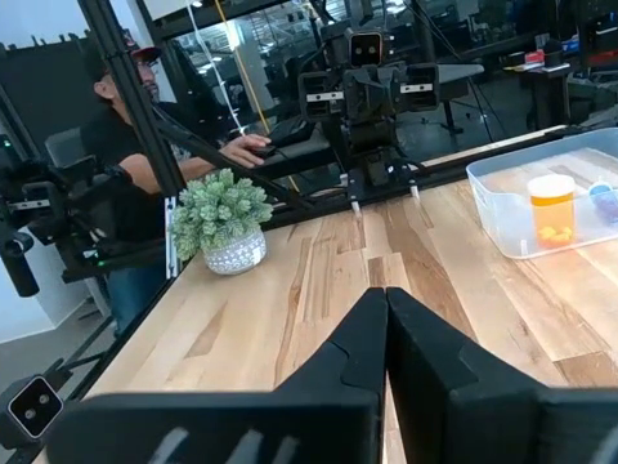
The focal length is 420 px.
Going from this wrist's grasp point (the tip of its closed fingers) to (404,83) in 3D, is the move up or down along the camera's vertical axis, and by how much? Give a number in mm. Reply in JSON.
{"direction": "up", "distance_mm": 228}

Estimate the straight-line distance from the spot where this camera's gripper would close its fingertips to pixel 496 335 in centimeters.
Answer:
27.0

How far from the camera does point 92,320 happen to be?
110.67 inches

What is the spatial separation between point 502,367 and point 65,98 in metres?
3.240

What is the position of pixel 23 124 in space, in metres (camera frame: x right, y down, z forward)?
(-1.663, -0.631, 2.606)

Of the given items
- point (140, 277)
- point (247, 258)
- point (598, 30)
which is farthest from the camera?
point (598, 30)

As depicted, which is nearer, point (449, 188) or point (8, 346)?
point (449, 188)

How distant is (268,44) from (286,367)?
347.3 centimetres

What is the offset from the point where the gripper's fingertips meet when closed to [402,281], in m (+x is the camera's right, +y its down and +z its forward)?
(0.083, 0.037, 0.351)

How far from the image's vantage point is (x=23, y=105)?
8.553 ft

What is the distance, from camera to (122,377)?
0.464 metres

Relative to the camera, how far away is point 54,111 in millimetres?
2724

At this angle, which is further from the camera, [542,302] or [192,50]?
[192,50]

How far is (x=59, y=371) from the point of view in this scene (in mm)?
457

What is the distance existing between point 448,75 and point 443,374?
1147 millimetres

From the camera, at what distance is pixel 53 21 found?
9.652 ft

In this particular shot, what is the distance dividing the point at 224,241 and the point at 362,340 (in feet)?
1.686

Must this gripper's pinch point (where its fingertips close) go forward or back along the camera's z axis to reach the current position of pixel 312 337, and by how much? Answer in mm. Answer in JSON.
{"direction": "forward", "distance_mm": 312}

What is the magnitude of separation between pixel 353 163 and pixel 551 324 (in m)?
0.483

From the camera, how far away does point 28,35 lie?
278.5 cm

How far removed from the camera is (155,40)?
3.545 meters

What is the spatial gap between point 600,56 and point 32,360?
3502mm

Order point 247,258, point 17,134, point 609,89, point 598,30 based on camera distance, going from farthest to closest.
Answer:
point 609,89 > point 17,134 > point 598,30 > point 247,258

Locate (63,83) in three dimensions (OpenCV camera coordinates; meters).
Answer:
(-1.532, -0.936, 2.766)

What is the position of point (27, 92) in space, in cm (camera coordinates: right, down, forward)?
(-165.0, -82.5, 261.8)

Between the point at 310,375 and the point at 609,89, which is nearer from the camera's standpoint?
the point at 310,375

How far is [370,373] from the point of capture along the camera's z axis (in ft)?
0.204
